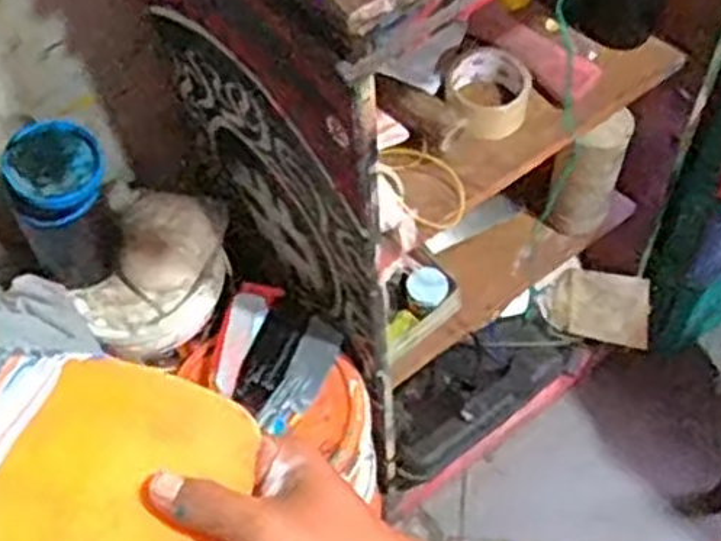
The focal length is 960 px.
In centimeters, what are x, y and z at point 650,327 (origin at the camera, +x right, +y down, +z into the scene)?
(44.4, 8.7, 145.7)

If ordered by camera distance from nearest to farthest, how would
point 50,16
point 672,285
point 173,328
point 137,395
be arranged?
1. point 137,395
2. point 50,16
3. point 173,328
4. point 672,285

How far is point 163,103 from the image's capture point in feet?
3.424

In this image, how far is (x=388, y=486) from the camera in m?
1.401

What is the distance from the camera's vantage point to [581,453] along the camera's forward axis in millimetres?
1511

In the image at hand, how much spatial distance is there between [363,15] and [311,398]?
1.787ft

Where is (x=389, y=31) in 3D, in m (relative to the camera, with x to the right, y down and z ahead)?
(0.020, -0.161, 0.646)

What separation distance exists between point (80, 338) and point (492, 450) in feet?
2.430

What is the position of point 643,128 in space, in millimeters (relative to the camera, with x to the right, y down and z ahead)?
(351, -176, 1180)

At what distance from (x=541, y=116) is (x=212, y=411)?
0.718 m

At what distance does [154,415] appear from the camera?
0.424 metres

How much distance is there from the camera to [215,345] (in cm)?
107.6

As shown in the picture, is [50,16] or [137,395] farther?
[50,16]

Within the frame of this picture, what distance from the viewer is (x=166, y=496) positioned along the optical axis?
401 mm

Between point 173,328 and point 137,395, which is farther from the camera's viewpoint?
point 173,328

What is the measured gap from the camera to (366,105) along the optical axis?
2.278 feet

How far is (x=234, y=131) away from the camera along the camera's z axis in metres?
0.981

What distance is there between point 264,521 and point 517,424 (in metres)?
1.180

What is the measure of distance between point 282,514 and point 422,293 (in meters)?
0.818

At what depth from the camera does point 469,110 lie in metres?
0.995

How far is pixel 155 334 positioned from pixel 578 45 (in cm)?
57.7

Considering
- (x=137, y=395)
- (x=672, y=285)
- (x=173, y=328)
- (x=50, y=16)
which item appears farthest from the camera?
(x=672, y=285)

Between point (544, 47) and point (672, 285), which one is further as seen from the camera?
point (672, 285)
